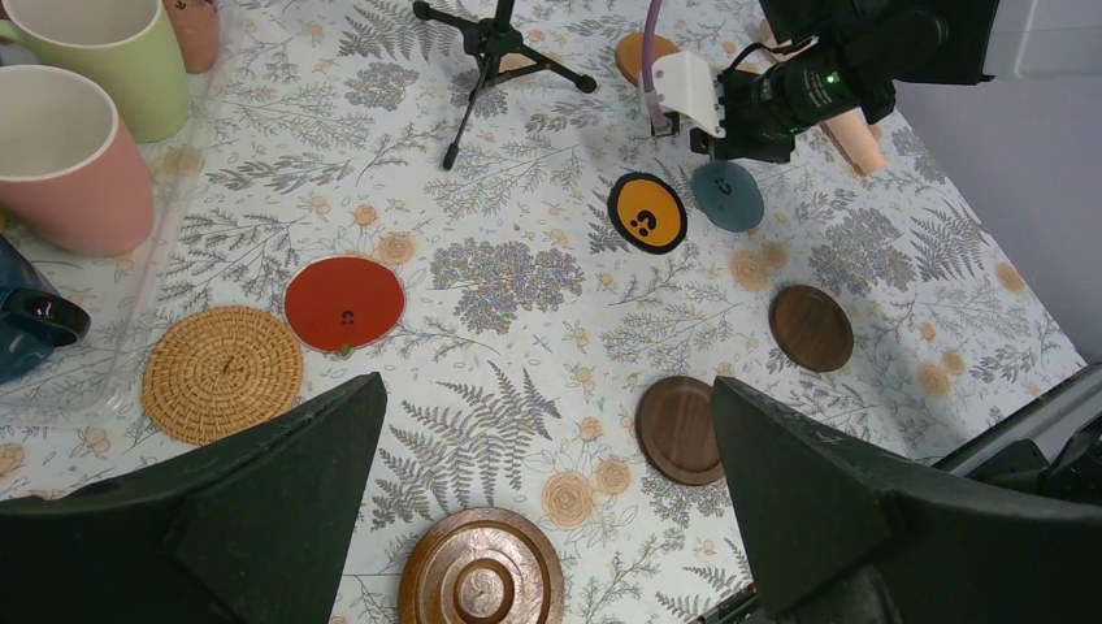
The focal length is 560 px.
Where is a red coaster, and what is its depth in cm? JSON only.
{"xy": [342, 298], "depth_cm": 42.4}
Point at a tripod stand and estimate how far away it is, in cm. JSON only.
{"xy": [491, 38], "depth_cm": 48.6}
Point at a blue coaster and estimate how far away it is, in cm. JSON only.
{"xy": [724, 187], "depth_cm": 58.4}
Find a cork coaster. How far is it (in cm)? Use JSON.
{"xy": [224, 369], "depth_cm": 37.9}
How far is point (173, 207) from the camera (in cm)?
41.7
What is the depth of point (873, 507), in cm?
7.4
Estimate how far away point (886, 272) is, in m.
0.60
